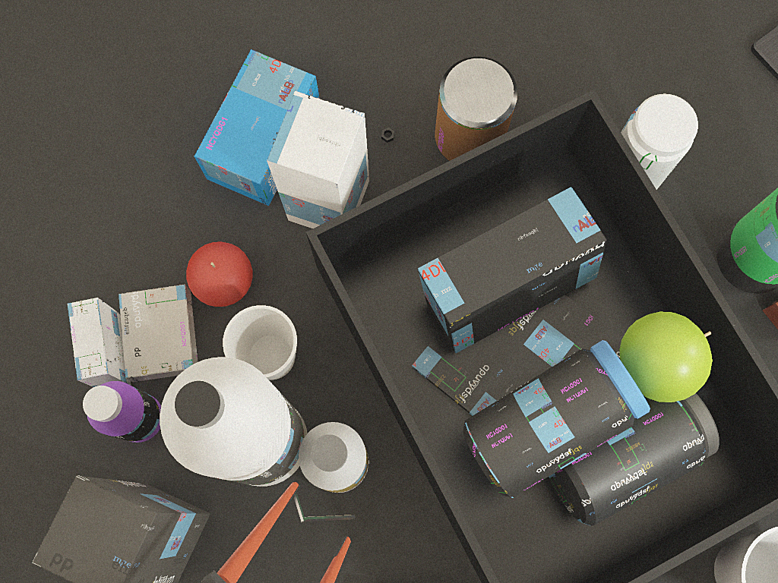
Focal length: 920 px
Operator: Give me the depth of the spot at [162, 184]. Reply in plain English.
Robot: 968 mm, roughly.
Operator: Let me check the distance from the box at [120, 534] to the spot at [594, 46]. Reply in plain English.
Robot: Looks like 693 mm.
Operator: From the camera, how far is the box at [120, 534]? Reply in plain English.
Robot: Roughly 684 mm.
